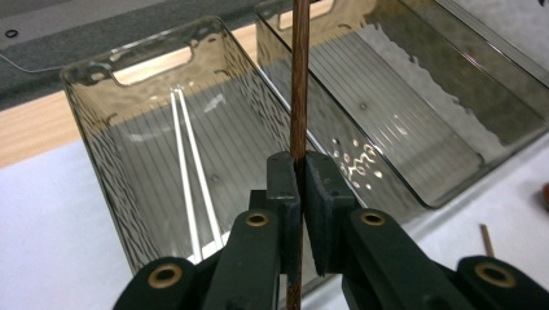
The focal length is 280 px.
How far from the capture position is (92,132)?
239 millimetres

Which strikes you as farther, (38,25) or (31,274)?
(38,25)

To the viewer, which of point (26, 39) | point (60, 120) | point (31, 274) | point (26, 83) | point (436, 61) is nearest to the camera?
point (31, 274)

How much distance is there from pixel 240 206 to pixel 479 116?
0.266m

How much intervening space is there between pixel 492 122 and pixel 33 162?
0.472 metres

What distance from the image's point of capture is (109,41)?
126.9 centimetres

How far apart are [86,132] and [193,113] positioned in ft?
0.387

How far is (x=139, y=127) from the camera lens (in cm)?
30.7

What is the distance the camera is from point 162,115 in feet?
1.032

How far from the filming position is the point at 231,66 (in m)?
0.326

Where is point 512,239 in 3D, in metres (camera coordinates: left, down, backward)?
(-0.233, 0.083, -0.273)

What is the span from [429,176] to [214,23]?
0.276 m

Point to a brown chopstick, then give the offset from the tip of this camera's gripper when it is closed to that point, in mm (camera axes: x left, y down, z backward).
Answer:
(298, 83), offset (1, -32, 17)

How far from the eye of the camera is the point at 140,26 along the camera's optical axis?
132.2cm

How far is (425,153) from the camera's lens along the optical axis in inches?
12.20

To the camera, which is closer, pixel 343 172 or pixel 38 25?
pixel 343 172

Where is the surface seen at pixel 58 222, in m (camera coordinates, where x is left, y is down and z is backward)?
(0.200, 0.063, -0.259)

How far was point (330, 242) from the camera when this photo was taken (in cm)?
6.7
